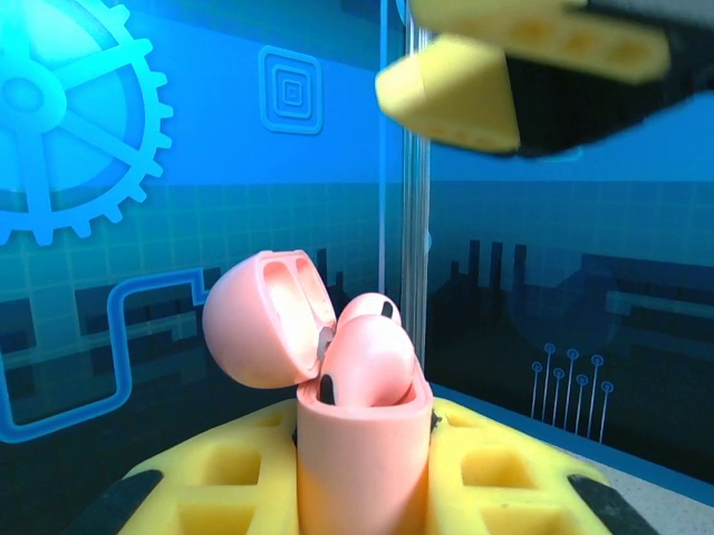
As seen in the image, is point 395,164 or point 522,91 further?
point 395,164

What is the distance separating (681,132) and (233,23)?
602mm

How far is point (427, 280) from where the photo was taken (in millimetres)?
879

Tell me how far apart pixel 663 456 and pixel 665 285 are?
254 millimetres

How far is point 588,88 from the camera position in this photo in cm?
15.8

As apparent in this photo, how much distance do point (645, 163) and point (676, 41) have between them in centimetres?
60.9

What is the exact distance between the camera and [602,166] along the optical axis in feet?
2.08

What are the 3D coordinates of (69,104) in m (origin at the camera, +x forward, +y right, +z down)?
(0.444, -0.297, -0.168)

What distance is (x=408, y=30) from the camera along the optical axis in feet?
2.56

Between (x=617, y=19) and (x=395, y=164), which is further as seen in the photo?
(x=395, y=164)

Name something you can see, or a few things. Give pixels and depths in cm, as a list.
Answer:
- pink charging case (363, 451): 5.9 cm

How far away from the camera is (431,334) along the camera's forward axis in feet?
2.93

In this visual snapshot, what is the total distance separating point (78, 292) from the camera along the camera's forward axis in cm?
47.0

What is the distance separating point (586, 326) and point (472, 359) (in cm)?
22.5

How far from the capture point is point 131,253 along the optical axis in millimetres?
505

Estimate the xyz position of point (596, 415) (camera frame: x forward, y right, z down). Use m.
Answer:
(0.688, 0.383, 0.237)

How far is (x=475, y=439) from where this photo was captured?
0.243 ft

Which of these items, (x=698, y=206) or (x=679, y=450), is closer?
(x=698, y=206)
